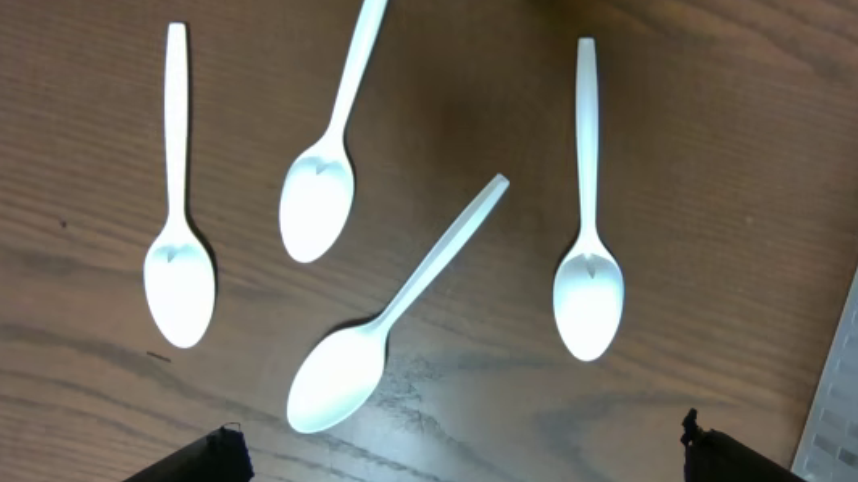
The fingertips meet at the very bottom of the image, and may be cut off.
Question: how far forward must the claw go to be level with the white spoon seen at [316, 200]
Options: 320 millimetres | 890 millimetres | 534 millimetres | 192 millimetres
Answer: 192 millimetres

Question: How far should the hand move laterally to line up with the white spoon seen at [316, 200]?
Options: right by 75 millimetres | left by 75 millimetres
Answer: left by 75 millimetres

